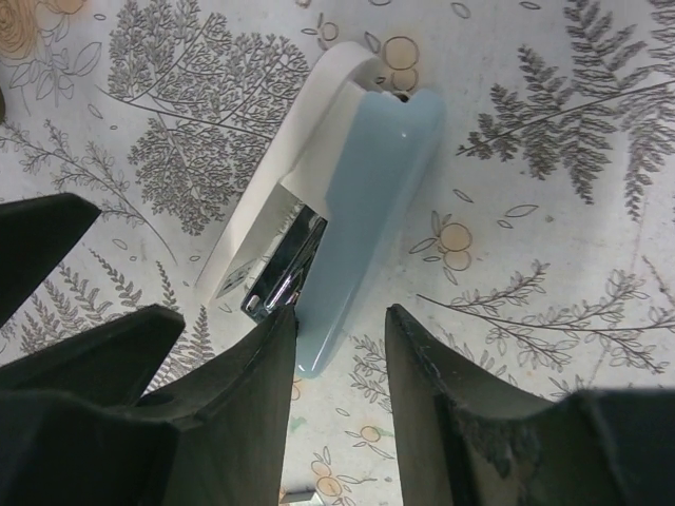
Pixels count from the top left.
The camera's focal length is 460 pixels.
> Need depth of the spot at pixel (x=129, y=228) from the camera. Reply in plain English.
That's 20.9 centimeters.
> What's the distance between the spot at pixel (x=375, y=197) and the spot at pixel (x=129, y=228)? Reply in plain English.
About 13.4 centimeters.
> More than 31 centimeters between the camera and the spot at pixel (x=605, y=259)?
No.
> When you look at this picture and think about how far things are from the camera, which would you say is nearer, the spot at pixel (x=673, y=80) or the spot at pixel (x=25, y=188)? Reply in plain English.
The spot at pixel (x=673, y=80).
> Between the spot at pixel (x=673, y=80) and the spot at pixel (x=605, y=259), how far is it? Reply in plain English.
5.0 centimeters or so.
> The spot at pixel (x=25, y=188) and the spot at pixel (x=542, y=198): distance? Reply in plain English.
It comes to 23.8 centimeters.
